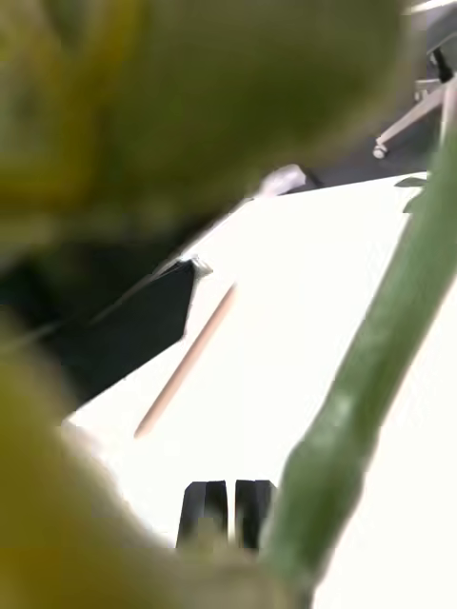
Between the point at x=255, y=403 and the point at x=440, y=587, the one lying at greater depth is the point at x=255, y=403.
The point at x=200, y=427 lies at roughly 47.8 centimetres from the camera.
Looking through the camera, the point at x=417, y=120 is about 177.0 centimetres away.
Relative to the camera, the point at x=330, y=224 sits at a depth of 54.5 centimetres.
